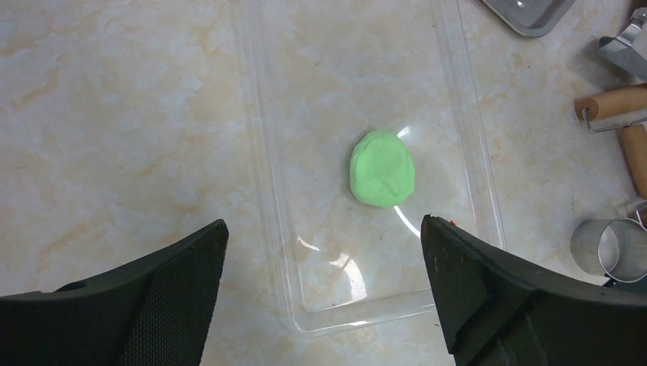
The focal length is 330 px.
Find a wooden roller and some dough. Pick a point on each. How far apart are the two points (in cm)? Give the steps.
Wooden roller: at (616, 102), depth ≈ 38.2 cm
Dough: at (383, 169), depth ≈ 33.9 cm
Offset across the image ≈ 29.3 cm
Depth offset = 38.2 − 33.9 = 4.3 cm
Total distance = √(offset across the image² + depth offset²) = √(29.3² + 4.3²) = 29.6 cm
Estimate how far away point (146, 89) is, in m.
0.339
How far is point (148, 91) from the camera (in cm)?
33.9
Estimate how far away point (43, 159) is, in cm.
31.8
